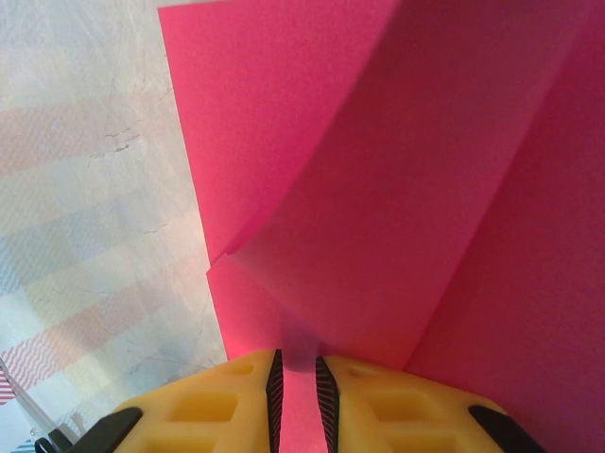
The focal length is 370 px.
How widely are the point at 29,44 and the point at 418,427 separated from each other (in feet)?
0.509

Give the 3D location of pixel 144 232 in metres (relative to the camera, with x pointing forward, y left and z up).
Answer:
(0.123, 0.051, -0.002)

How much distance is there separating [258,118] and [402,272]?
4.0 centimetres

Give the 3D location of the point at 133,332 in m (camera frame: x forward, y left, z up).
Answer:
(0.166, 0.074, -0.047)

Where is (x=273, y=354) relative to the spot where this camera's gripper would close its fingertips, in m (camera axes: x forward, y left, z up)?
(-0.008, 0.007, 0.006)

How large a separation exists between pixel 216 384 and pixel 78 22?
0.333 feet

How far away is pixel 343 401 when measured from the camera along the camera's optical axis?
0.064 meters

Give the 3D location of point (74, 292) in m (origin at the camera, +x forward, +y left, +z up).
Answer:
(0.197, 0.120, -0.034)

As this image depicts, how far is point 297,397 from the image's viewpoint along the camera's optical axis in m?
0.104

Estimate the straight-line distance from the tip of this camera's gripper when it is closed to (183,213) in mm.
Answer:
53

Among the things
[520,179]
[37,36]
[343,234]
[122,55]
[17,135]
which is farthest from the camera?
[17,135]

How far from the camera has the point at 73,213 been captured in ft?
0.509

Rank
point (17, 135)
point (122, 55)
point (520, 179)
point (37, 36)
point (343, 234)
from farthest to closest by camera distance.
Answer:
point (17, 135) → point (37, 36) → point (122, 55) → point (343, 234) → point (520, 179)

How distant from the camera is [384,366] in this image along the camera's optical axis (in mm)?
78

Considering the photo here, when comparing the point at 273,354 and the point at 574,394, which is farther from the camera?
the point at 273,354

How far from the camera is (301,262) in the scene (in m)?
0.082

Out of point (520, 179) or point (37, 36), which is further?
point (37, 36)

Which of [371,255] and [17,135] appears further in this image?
[17,135]

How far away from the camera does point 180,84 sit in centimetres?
8.5

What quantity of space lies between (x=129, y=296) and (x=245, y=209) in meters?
0.093

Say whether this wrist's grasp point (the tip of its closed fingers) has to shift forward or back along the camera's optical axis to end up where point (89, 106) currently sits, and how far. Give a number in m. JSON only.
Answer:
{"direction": "forward", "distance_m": 0.021}

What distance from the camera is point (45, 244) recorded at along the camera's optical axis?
0.196 m

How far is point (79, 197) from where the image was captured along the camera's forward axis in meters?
0.144

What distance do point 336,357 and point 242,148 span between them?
0.166 ft

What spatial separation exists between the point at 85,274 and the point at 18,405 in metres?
0.600

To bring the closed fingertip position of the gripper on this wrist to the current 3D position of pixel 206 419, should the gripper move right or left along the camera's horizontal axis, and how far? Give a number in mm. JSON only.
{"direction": "left", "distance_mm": 19}

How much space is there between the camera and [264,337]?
102 mm
